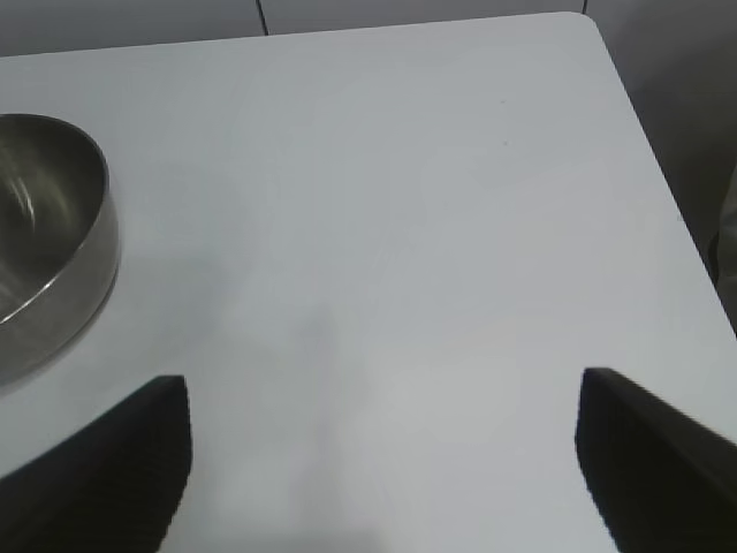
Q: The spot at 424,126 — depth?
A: By my estimate, the spot at 424,126 is 50.7 cm from the camera.
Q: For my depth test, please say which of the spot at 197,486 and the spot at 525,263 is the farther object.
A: When the spot at 197,486 and the spot at 525,263 are compared by camera distance, the farther is the spot at 525,263.
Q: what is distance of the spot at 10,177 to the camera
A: The spot at 10,177 has a depth from the camera of 43.4 cm.
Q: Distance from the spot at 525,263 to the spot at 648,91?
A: distance from the spot at 648,91 to the spot at 525,263 is roughly 44.9 cm
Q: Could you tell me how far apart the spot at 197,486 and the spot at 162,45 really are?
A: The spot at 197,486 and the spot at 162,45 are 46.7 cm apart.
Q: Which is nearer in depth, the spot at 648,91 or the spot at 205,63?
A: The nearer to the camera, of the spot at 648,91 and the spot at 205,63, is the spot at 205,63.
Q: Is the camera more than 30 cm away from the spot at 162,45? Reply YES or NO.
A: YES
